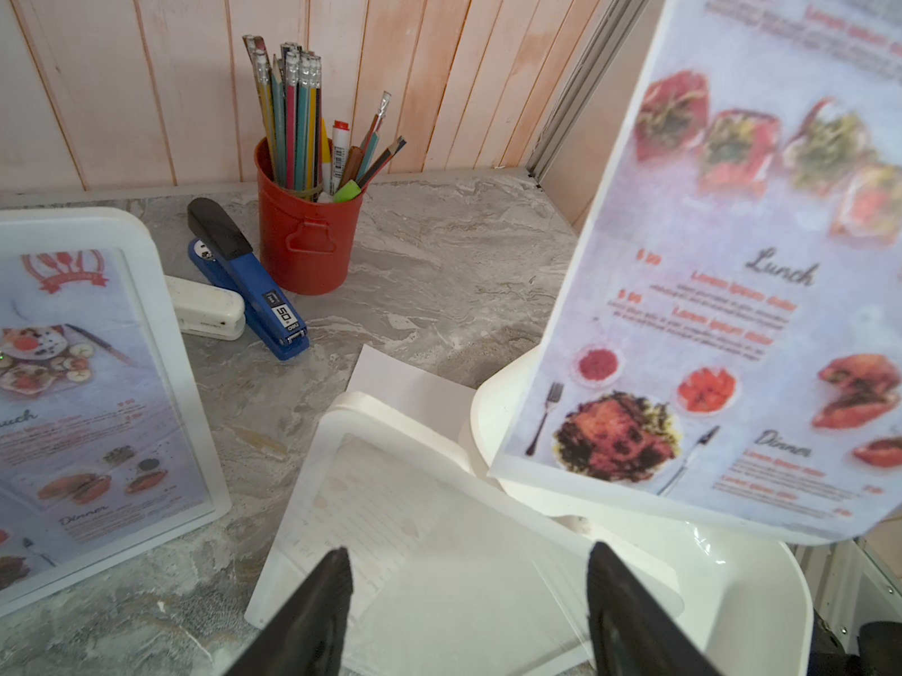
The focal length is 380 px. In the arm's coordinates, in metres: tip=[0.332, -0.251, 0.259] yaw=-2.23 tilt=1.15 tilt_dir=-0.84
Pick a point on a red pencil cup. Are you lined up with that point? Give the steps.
Red pencil cup: at (306, 231)
Going straight down, the gripper lands at: (368, 609)
Error right in the image ≈ -0.093 m
Error up in the image ≈ 0.258 m
Image right, in the arm's axes = (cos(yaw), sin(yaw)) = (cos(-2.23), sin(-2.23)) = (-0.612, -0.790)
Image up, in the arm's axes = (-sin(yaw), cos(yaw)) = (0.790, -0.612)
Move = error right × image right + error up × image up = -0.093 × (-0.612, -0.790) + 0.258 × (0.790, -0.612) = (0.261, -0.084) m
New position = tip + move = (0.332, -0.251) + (0.261, -0.084) = (0.593, -0.335) m
Distance to move = √(0.261² + (-0.084)²) = 0.274 m
Lined up (within 0.02 m)? 0.274 ≥ 0.02, so no
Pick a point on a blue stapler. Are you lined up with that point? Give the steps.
Blue stapler: at (224, 257)
Going straight down, the gripper lands at: (368, 609)
Error right in the image ≈ -0.152 m
Error up in the image ≈ 0.237 m
Image right, in the arm's axes = (cos(yaw), sin(yaw)) = (cos(-2.23), sin(-2.23)) = (-0.612, -0.790)
Image up, in the arm's axes = (-sin(yaw), cos(yaw)) = (0.790, -0.612)
Move = error right × image right + error up × image up = -0.152 × (-0.612, -0.790) + 0.237 × (0.790, -0.612) = (0.280, -0.025) m
New position = tip + move = (0.332, -0.251) + (0.280, -0.025) = (0.612, -0.276) m
Distance to move = √(0.280² + (-0.025)²) = 0.281 m
Lined up (within 0.02 m)? 0.281 ≥ 0.02, so no
